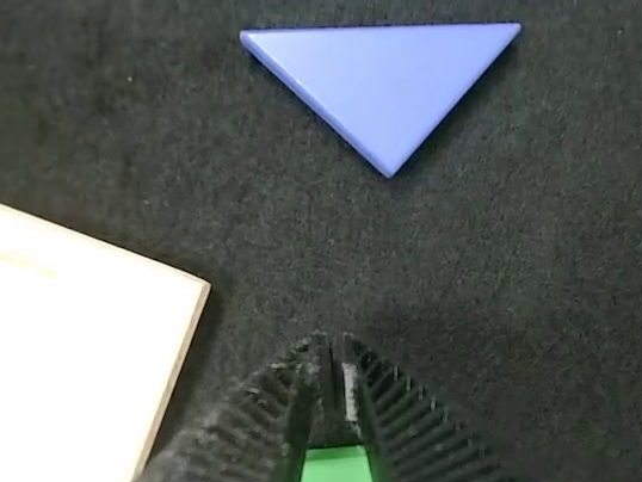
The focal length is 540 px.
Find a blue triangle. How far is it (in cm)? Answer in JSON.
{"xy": [384, 85], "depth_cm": 13.0}
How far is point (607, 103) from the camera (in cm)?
14.2
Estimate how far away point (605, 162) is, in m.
0.14
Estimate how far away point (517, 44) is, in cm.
14.0
